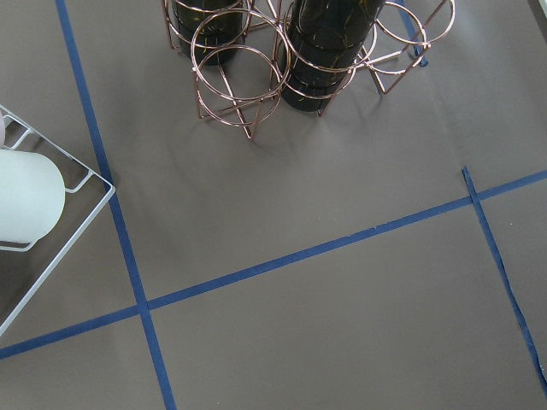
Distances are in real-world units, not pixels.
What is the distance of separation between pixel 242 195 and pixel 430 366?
0.924ft

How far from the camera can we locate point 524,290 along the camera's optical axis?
1.542 feet

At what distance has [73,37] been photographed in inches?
17.43

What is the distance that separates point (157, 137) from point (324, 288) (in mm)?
248

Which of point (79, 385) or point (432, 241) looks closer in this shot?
point (79, 385)

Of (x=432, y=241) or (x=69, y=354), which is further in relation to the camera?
(x=432, y=241)

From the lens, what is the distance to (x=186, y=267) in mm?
421

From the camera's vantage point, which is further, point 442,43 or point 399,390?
point 442,43

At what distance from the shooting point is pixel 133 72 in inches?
17.57

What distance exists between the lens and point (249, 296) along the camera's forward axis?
42.5 centimetres

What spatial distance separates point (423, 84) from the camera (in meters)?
0.495

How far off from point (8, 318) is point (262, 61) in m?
0.380

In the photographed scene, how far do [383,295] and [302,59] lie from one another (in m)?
0.266

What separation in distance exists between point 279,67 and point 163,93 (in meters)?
0.133

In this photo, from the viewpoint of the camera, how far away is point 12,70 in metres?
0.428

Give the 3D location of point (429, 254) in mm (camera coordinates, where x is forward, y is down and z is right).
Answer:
(461, 54, 180)

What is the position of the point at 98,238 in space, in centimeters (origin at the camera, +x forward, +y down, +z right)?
(41.3, 3.3, -18.2)

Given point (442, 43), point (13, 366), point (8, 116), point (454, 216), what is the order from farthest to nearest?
point (442, 43) → point (454, 216) → point (8, 116) → point (13, 366)

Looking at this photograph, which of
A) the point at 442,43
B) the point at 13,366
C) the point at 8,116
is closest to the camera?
the point at 13,366

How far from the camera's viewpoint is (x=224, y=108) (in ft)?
1.487

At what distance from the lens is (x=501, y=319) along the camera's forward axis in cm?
46.0

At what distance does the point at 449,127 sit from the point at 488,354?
0.271 meters

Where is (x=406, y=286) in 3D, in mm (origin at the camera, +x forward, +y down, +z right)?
(451, 90, 150)
